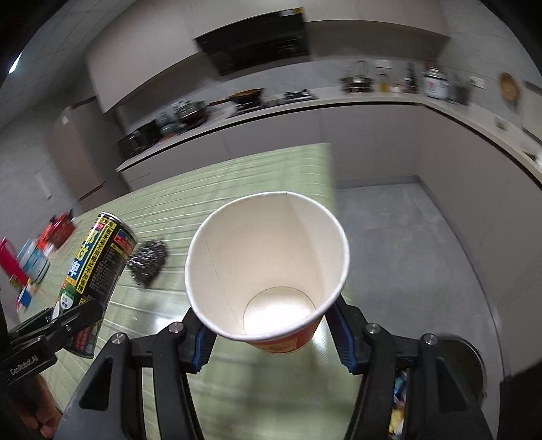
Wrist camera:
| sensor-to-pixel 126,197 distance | 60.0 centimeters |
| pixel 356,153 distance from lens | 152.1 centimeters |
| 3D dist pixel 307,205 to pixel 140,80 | 232.6 centimeters |
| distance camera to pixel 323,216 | 9.5 centimeters |
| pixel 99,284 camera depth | 13.4 centimeters |
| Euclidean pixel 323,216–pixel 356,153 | 170.0 centimeters |
